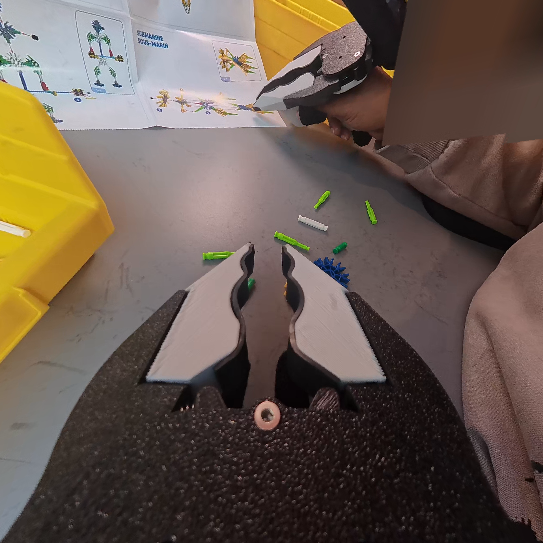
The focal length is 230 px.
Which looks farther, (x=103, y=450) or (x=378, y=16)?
(x=378, y=16)

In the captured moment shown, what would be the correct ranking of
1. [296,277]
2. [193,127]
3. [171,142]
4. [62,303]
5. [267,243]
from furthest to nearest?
[193,127] → [171,142] → [267,243] → [62,303] → [296,277]

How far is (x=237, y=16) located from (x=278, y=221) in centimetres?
33.2

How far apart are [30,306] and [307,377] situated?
0.463 feet

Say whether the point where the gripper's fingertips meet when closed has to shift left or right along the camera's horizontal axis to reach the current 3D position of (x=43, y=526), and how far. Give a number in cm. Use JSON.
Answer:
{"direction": "left", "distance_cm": 4.0}

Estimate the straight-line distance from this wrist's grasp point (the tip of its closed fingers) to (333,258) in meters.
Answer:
0.094

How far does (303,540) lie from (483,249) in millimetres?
389

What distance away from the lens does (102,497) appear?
0.133ft

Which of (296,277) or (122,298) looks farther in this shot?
(122,298)

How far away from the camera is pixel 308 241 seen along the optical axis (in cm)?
23.6

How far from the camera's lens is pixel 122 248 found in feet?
0.604

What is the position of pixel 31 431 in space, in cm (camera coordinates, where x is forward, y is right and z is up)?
(11.8, -12.4, -8.3)

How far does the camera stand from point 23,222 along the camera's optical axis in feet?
0.540

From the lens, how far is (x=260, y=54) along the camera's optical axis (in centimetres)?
37.7

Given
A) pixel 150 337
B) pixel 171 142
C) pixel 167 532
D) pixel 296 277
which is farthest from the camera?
pixel 171 142

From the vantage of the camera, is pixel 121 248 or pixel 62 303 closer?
pixel 62 303

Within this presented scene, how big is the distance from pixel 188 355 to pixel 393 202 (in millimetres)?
332

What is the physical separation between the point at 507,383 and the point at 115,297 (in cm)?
30.0

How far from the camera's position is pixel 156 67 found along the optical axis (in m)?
0.301

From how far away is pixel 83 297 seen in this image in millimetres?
158

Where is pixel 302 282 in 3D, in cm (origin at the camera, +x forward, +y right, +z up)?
(10.2, 1.4, -0.5)

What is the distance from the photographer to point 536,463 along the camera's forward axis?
144 mm

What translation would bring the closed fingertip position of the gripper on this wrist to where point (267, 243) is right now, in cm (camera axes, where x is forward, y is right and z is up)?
(7.0, -0.4, 1.3)

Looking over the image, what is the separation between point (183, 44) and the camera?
30.9cm

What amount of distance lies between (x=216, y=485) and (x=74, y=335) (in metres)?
0.154

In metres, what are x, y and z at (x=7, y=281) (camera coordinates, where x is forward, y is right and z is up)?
(0.106, -0.123, -0.005)

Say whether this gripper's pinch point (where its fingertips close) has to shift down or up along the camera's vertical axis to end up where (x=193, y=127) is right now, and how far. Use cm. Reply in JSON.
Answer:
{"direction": "up", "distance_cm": 17.1}
